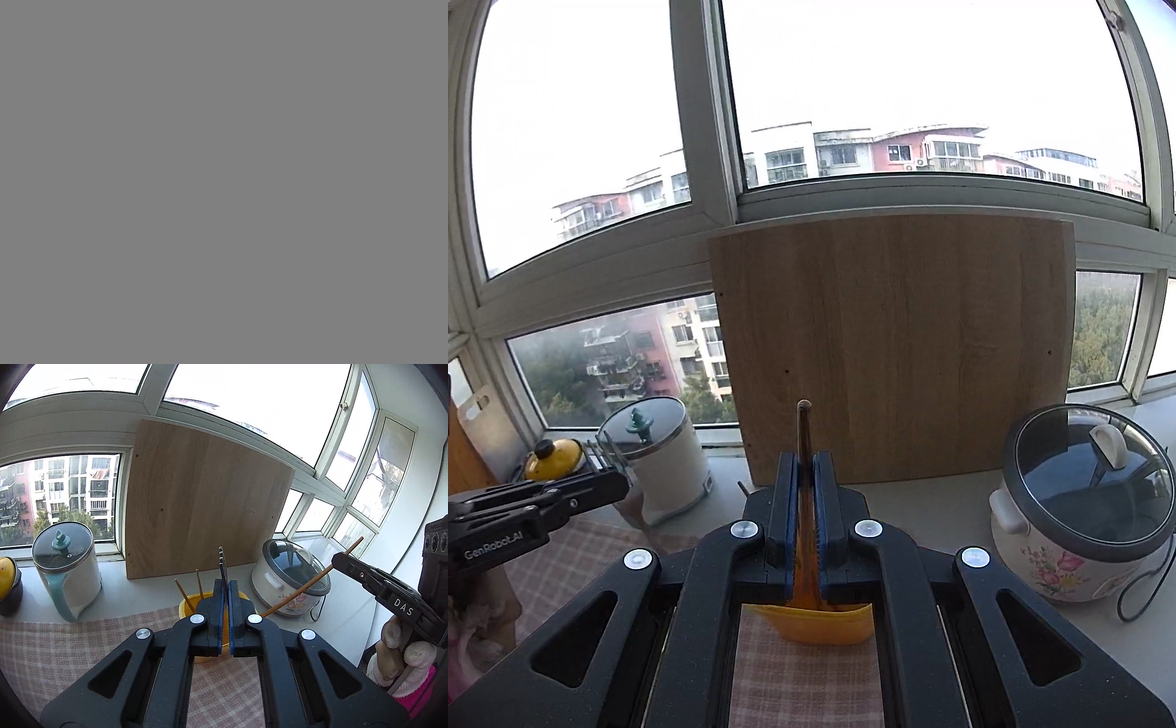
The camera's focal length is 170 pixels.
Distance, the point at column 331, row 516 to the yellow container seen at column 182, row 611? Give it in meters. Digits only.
1.568

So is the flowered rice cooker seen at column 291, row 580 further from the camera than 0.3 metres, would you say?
Yes.

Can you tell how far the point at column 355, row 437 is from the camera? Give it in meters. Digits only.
0.811

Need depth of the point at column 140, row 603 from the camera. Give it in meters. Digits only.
0.383

